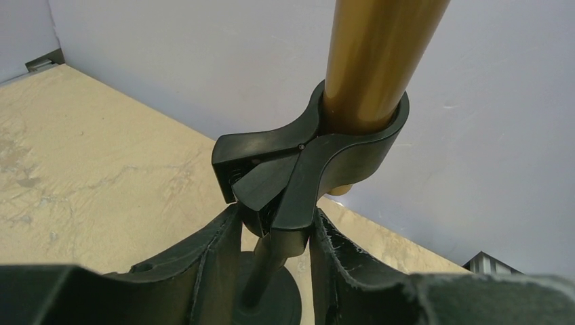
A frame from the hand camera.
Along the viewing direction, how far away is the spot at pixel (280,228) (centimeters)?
11.0 cm or so.
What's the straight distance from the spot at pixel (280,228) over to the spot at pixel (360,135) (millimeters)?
Looks like 56 mm.
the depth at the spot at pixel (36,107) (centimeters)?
Depth: 39.4 cm.
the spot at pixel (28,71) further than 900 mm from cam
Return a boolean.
False
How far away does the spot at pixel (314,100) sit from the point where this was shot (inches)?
About 5.6 in.
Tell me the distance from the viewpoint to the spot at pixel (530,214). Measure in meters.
Its depth is about 0.349 m.
